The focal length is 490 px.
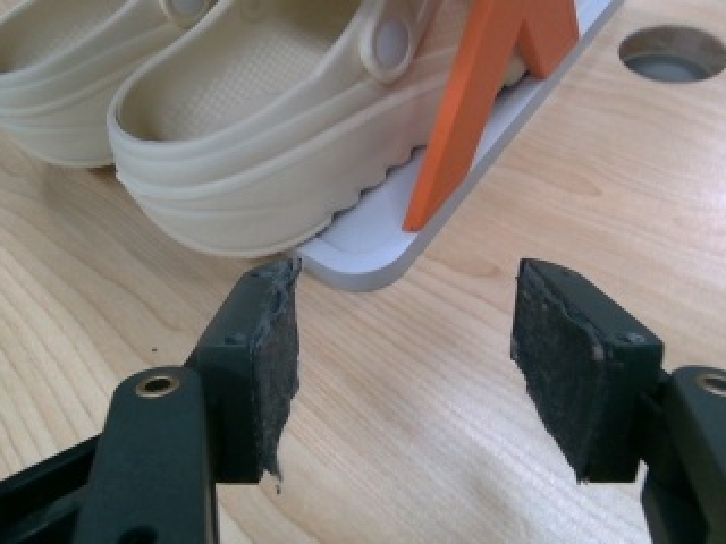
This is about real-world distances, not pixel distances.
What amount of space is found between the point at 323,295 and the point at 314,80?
0.080 metres

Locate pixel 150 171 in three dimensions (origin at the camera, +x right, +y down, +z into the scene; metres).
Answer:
(-0.069, -0.033, 0.161)

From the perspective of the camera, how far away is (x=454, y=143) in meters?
0.177

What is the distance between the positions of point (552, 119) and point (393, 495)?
18.1 centimetres

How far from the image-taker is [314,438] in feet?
0.538

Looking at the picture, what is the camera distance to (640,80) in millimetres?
236

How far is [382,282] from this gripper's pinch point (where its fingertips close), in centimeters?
7.9

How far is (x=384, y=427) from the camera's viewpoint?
163 millimetres

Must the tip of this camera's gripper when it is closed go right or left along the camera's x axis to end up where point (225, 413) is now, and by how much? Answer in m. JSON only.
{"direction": "left", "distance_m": 0.030}

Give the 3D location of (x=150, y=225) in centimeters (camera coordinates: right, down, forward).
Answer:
(-10.0, -2.2, 23.3)

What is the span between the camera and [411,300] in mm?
188

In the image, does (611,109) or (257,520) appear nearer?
(257,520)

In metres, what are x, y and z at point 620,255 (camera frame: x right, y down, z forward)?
(0.097, -0.006, 0.185)

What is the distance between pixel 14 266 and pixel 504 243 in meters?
0.223

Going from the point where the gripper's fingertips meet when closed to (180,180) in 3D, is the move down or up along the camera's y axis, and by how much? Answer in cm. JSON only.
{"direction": "up", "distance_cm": 3.6}

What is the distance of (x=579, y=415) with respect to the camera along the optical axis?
8.0 centimetres

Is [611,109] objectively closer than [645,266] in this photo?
No

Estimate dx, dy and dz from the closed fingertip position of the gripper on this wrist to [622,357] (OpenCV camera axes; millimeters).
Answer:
(29, 6, -40)

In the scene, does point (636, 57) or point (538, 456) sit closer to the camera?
point (538, 456)

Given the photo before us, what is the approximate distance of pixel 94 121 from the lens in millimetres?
220

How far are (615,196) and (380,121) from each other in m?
0.102

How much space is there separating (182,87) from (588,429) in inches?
7.50

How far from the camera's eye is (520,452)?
152 millimetres

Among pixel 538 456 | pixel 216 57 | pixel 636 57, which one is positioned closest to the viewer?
pixel 538 456

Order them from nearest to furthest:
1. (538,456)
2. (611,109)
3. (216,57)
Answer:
(538,456) → (216,57) → (611,109)

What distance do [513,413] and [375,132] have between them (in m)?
0.110

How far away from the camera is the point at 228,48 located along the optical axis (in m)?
0.206
